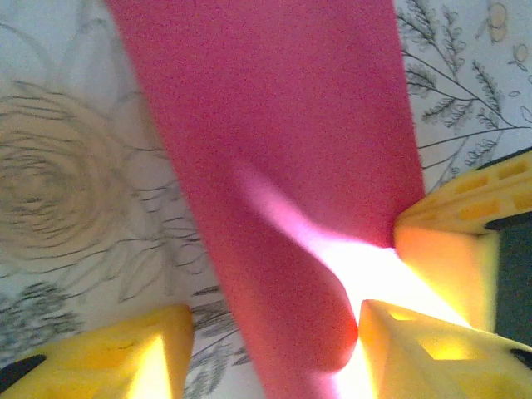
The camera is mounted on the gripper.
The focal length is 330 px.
How far does the arm still need to advance before the fingertips are even with the strip at pixel (274, 166)?
2 centimetres
